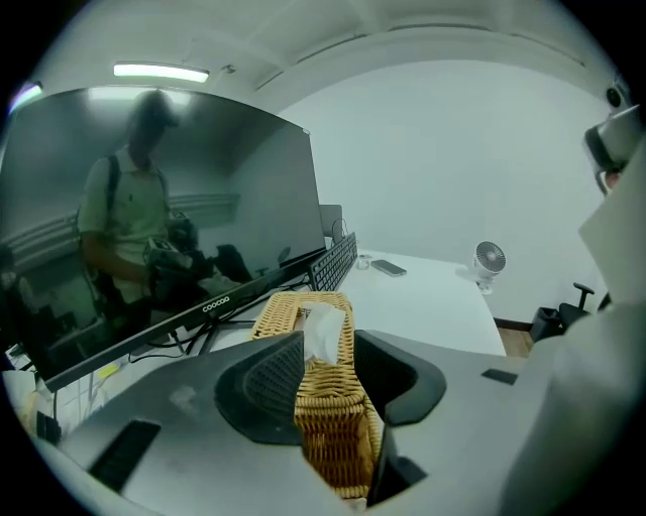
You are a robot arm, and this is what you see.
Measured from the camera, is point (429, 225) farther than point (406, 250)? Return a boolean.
False
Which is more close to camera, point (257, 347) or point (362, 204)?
Point (257, 347).
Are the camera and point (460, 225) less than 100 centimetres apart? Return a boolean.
True
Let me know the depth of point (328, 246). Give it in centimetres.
Around 46.5 centimetres.
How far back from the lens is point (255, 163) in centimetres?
Around 23.7 centimetres.
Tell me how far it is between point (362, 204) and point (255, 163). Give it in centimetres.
Around 63.5 centimetres.
